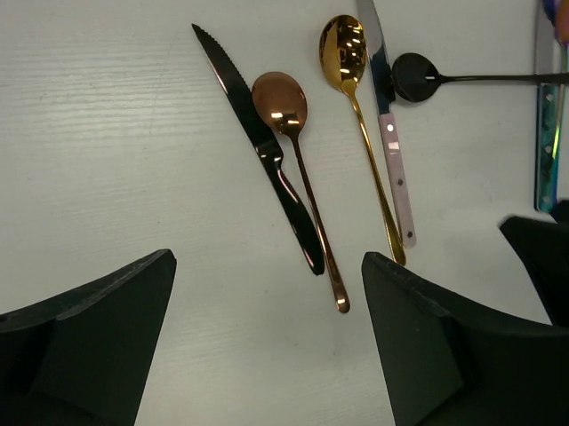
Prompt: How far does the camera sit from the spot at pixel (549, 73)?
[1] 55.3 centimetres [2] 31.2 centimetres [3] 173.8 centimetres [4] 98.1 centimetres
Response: [2] 31.2 centimetres

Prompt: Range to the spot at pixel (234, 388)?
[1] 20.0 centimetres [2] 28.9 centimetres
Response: [2] 28.9 centimetres

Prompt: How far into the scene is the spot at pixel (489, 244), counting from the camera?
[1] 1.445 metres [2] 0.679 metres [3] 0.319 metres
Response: [3] 0.319 metres

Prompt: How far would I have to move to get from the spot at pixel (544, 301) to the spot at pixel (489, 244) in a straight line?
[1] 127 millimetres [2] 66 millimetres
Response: [1] 127 millimetres

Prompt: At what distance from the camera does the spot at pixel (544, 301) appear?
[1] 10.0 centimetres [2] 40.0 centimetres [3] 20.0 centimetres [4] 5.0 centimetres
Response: [3] 20.0 centimetres

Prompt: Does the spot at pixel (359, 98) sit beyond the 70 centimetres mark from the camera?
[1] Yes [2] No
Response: [2] No

